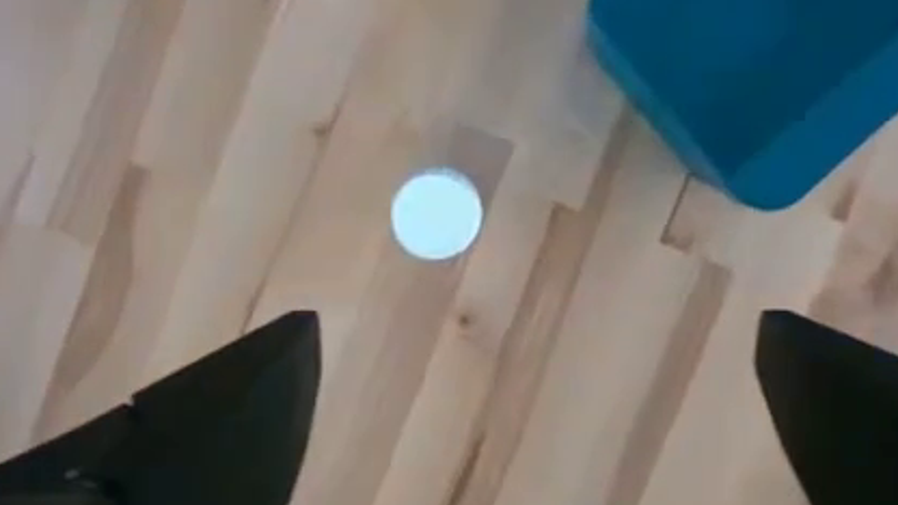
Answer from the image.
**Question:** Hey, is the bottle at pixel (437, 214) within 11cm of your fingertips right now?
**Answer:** no

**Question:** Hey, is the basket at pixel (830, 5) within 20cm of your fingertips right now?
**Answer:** no

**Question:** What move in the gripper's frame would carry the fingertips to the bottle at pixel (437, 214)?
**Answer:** left by 3.3cm; down by 3.7cm; forward by 17.3cm

